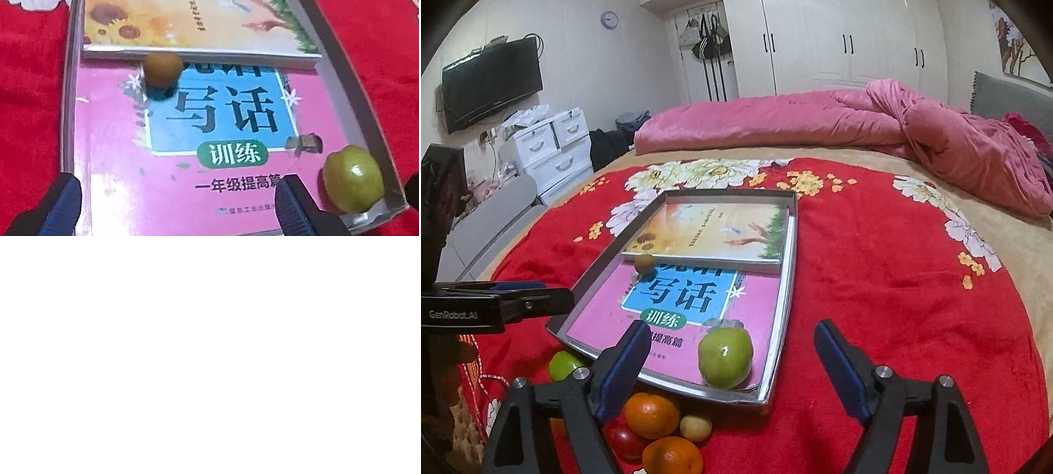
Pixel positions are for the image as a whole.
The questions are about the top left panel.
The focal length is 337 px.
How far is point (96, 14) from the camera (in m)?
0.251
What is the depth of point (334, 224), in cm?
8.5
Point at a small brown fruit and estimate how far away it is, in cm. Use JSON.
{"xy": [164, 68], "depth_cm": 22.5}
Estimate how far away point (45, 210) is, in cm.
9.1
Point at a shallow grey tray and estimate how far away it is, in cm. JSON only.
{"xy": [345, 69], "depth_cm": 27.0}
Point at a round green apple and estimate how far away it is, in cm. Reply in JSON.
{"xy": [353, 178], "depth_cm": 19.2}
